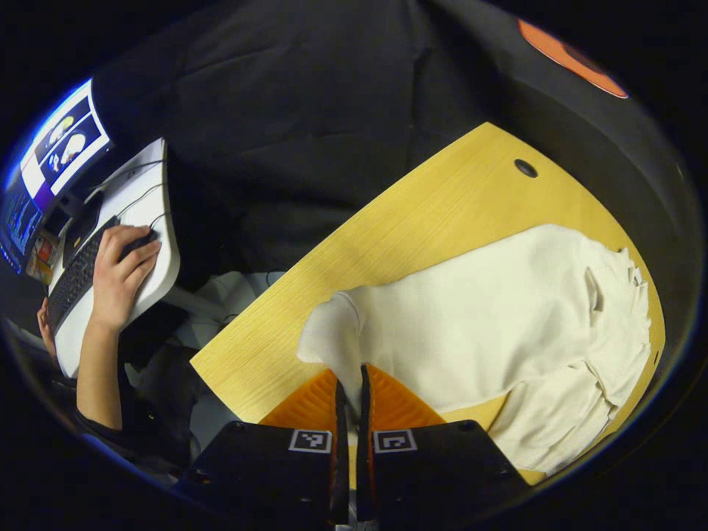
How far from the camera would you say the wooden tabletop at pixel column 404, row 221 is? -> 10.5 in
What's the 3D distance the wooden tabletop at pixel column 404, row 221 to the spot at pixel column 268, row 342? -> 8.3 in
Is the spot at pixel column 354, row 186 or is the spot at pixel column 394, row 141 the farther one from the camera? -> the spot at pixel column 354, row 186
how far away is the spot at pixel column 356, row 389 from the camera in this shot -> 4.4 in
